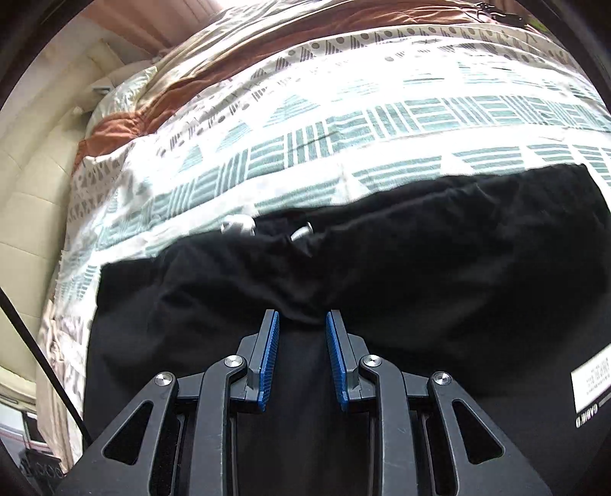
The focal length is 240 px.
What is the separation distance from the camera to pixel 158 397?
2.38 inches

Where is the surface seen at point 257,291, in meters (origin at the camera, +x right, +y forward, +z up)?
(-0.027, 0.149, -0.022)

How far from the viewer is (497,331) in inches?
3.71

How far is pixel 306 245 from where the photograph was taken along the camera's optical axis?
0.149 metres

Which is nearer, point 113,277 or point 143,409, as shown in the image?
point 143,409

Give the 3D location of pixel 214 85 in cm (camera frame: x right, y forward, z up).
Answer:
(-21.2, 45.8, 41.9)

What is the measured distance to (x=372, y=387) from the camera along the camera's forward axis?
0.074m

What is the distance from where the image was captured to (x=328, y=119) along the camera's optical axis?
260 mm

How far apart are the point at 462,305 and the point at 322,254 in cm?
8.8

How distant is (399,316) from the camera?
0.401 ft

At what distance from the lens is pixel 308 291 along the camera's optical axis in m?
0.142

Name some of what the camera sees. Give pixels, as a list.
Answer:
- cream padded headboard (27, 198)
- white label (590, 380)

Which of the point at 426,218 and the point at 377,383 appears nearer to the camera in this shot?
the point at 377,383

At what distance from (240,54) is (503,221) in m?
0.648

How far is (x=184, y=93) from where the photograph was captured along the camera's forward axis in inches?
19.05

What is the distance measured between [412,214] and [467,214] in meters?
0.036

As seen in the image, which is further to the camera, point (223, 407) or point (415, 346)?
point (415, 346)

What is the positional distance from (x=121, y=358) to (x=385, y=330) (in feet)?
0.680
